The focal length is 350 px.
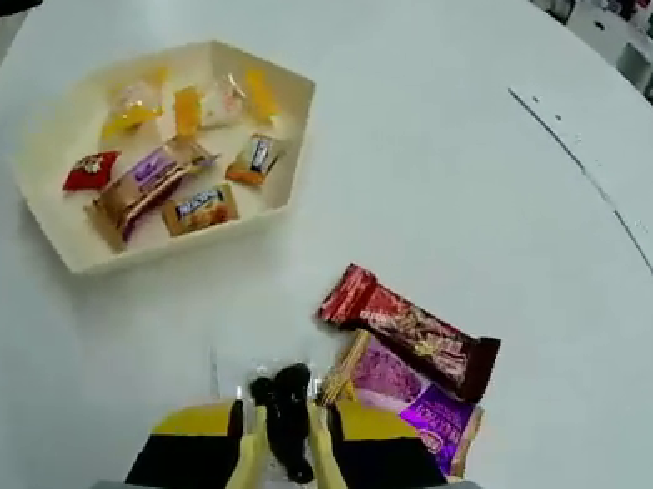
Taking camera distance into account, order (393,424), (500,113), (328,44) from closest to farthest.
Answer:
(393,424), (500,113), (328,44)

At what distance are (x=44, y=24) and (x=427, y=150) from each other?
64.4cm

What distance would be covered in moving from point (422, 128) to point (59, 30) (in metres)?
0.534

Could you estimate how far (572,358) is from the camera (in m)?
0.183

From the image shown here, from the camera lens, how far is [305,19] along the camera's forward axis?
364 millimetres

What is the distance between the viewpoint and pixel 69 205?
0.190 metres

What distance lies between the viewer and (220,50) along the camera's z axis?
254 millimetres

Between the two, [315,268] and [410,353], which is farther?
[315,268]

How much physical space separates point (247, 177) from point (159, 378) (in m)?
0.127

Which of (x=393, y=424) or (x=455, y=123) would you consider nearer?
(x=393, y=424)

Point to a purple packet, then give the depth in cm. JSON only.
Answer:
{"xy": [403, 393], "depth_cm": 15.4}

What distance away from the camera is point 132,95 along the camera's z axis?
0.703 feet

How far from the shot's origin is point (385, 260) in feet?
0.665

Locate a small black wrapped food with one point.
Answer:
(284,411)

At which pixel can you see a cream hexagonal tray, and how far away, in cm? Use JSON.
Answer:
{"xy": [45, 198], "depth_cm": 18.4}

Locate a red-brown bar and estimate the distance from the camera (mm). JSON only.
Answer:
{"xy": [408, 326], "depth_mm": 171}

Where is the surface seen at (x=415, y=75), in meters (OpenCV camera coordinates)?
(0.093, -0.168, 0.318)

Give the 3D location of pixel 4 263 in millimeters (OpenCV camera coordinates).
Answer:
(-217, 12, 165)

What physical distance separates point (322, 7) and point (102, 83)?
0.994 feet

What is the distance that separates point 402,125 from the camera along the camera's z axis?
269mm

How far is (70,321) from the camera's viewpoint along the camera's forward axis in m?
0.157
